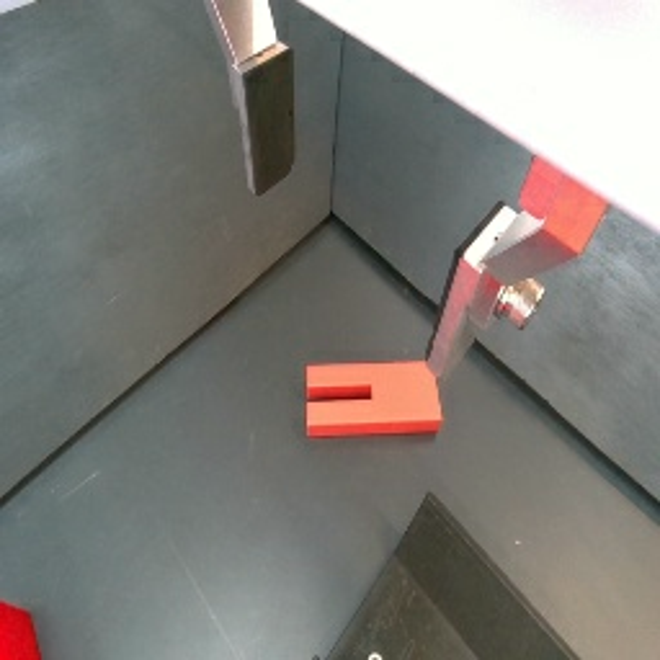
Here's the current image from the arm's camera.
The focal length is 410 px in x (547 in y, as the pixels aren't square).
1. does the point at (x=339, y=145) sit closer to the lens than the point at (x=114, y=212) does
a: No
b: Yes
a
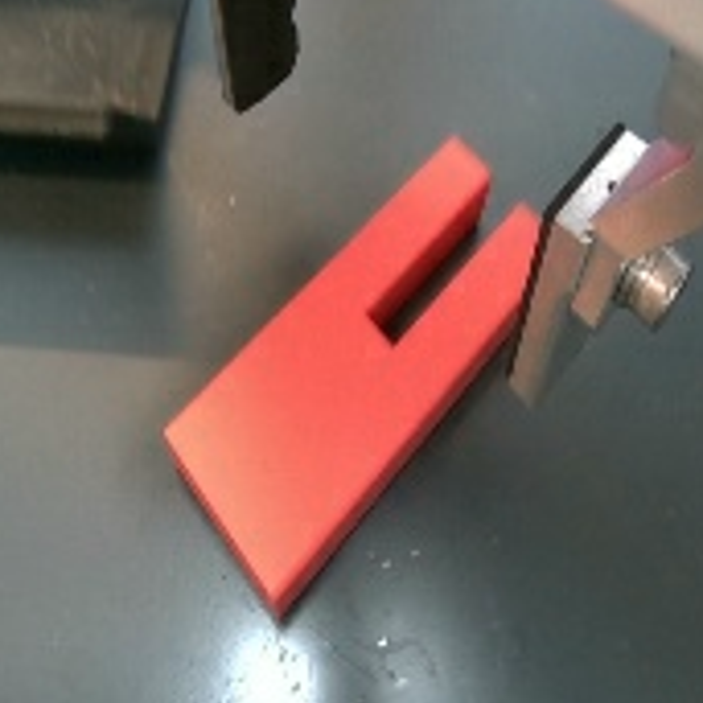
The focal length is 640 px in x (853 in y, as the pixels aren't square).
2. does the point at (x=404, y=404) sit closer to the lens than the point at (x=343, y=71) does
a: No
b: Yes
b
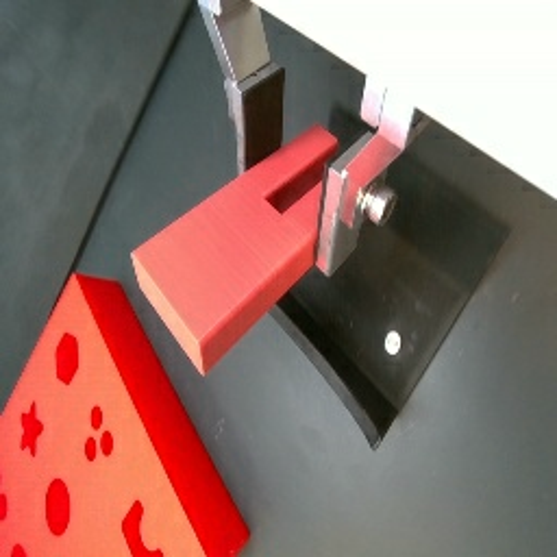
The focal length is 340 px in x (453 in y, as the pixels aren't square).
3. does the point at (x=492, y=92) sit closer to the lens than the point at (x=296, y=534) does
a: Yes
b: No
a
